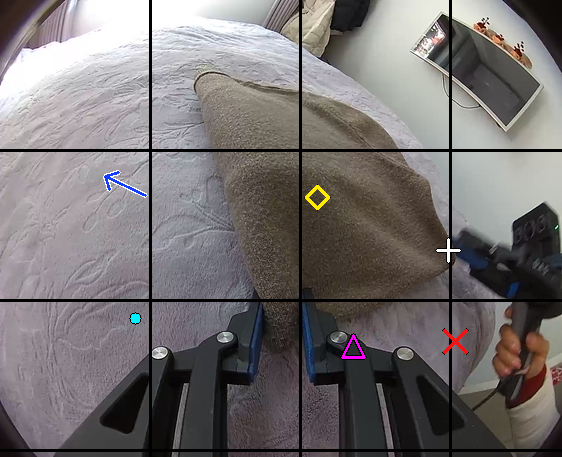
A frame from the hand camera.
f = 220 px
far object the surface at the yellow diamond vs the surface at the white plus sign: surface at the white plus sign
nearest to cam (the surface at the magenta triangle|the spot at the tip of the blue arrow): surface at the magenta triangle
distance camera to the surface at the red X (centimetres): 16.6
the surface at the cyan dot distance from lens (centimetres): 8.7
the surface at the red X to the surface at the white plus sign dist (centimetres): 10.9
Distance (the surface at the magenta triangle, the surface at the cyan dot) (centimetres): 10.3
